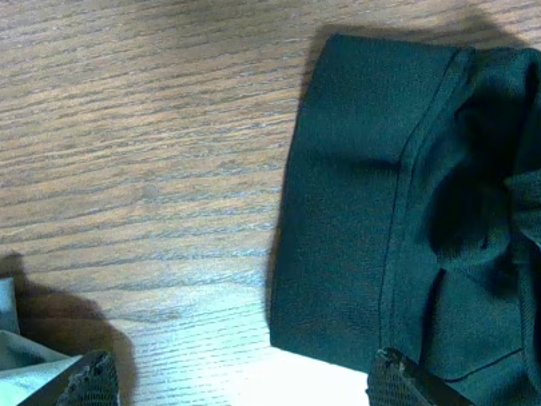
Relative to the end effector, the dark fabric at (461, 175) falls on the right.
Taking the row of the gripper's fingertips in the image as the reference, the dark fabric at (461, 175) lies above it.
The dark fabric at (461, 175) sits 226 millimetres from the camera.
